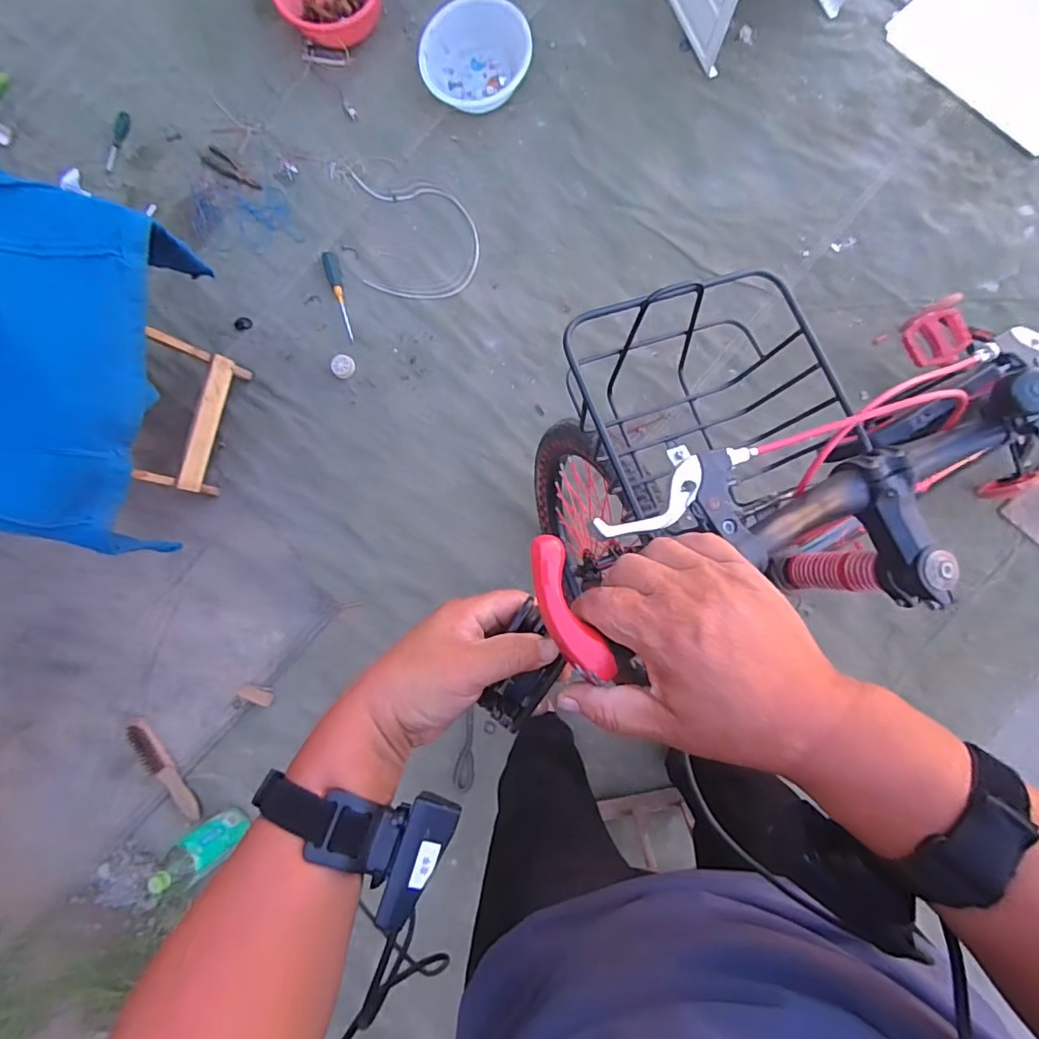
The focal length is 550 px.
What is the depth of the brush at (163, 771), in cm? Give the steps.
Edge pixels: (129, 723), (199, 821)
Actual span across the view ≈ 27.2 cm
Apparent span = √((199 − 129)² + (821 − 723)²) = 120 px
Distance from the camera = focal length × actual span ÷ apparent span = 550 × 27.2 ÷ 120 = 124.7 cm
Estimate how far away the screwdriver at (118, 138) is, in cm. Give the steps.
Edge pixels: (124, 111), (111, 172)
Actual span across the view ≈ 14.1 cm
Apparent span = √((124 − 111)² + (172 − 111)²) = 62 px
Distance from the camera = focal length × actual span ÷ apparent span = 550 × 14.1 ÷ 62 = 125.1 cm
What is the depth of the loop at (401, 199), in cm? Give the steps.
Edge pixels: (346, 170), (470, 284)
Actual span across the view ≈ 37.8 cm
Apparent span = √((470 − 346)² + (284 − 170)²) = 168 px
Distance from the camera = focal length × actual span ÷ apparent span = 550 × 37.8 ÷ 168 = 123.8 cm
